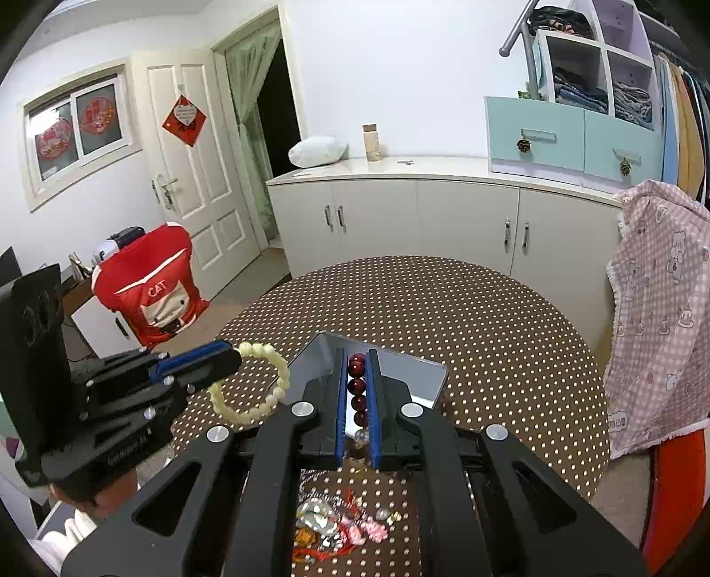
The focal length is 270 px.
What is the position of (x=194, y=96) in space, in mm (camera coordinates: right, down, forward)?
(-1174, -1421, 1376)

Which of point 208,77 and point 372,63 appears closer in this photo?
point 372,63

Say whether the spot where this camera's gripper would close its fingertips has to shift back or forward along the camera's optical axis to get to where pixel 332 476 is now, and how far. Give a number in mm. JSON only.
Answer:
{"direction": "forward", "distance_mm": 84}

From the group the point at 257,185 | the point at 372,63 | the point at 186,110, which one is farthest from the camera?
the point at 257,185

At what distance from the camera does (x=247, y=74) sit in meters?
1.55

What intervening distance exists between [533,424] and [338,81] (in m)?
1.66

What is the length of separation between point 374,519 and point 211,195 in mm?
2156

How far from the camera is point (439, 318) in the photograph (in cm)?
37.5

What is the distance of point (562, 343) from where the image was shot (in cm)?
28.3

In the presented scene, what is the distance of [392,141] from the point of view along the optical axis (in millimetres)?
1301

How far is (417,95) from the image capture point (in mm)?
1079

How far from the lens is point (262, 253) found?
242.8 cm

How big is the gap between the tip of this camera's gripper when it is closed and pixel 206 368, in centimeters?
8.7

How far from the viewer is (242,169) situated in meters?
2.05

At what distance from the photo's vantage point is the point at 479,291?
407 millimetres

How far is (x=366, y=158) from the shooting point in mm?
1418

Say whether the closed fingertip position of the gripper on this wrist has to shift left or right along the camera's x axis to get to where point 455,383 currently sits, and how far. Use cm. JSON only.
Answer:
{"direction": "right", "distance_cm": 11.2}

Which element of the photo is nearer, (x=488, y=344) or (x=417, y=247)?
(x=488, y=344)

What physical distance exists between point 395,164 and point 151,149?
4.909ft

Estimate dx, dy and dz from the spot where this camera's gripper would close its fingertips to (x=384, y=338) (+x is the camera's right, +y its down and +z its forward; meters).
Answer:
(0.039, 0.029, 0.231)

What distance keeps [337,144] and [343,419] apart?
1.55 metres

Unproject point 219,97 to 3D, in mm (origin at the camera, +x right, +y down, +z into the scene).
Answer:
(-1087, -1552, 1610)

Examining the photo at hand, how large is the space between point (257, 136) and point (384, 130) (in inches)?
58.02

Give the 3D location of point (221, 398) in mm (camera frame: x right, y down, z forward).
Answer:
(-85, 70, 152)

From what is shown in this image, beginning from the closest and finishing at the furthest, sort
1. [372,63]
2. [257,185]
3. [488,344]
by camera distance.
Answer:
[488,344] → [372,63] → [257,185]

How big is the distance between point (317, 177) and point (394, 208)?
14.66 inches

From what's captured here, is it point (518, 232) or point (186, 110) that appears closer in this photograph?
point (518, 232)
